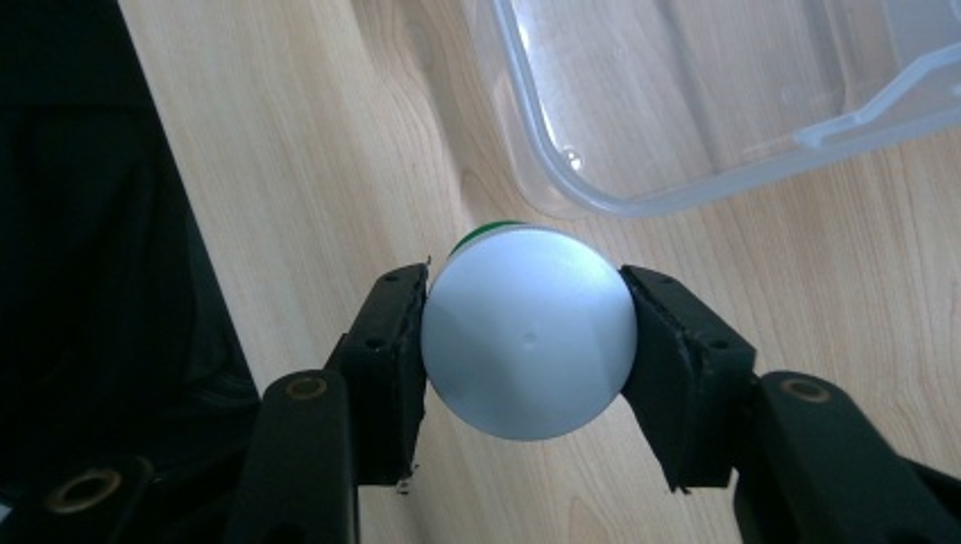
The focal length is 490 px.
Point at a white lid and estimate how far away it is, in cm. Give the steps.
Location: (529, 329)
Edges: (529, 227), (529, 438)
Span in the image = 438 - 227 = 211 px
Real span ≈ 3.8 cm
Distance from the camera = focal length · real span / span in the image = 490 · 3.8 / 211 = 8.8 cm
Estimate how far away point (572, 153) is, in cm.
24.7
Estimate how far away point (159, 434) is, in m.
0.358
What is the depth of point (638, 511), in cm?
25.3
